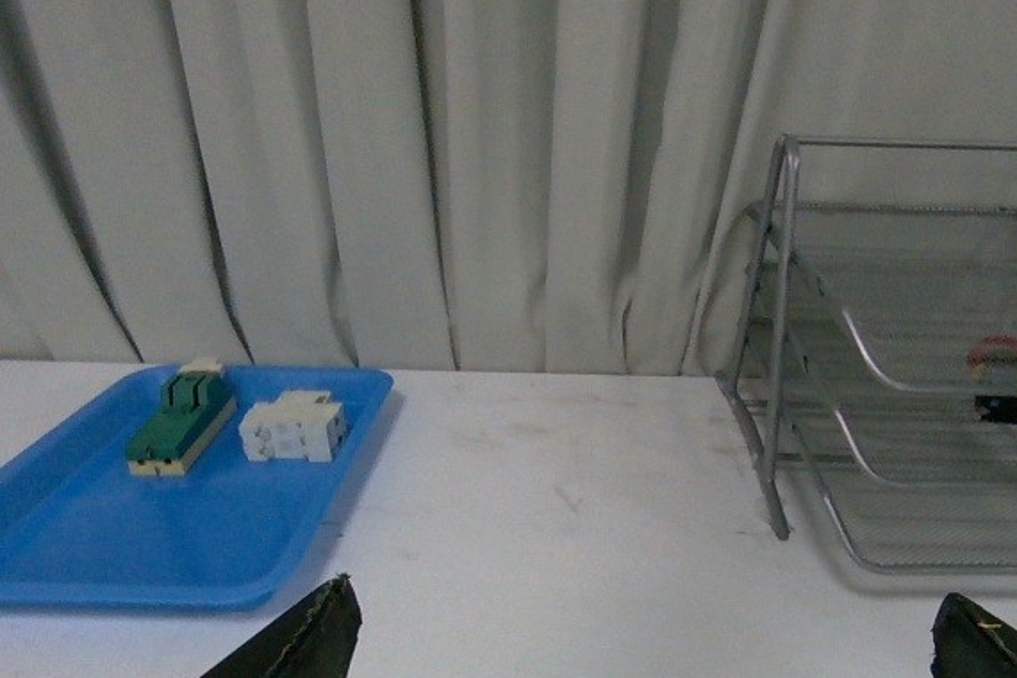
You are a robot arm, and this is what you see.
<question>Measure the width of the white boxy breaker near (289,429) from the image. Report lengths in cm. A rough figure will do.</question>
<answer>9 centimetres</answer>
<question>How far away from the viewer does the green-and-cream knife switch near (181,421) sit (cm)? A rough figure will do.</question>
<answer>61 centimetres</answer>
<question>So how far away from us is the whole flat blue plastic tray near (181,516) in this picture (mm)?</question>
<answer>542 millimetres</answer>
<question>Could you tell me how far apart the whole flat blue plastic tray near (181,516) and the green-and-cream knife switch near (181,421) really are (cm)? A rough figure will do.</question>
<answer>11 centimetres</answer>
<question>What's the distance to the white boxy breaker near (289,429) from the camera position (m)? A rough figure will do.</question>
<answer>0.60 metres</answer>
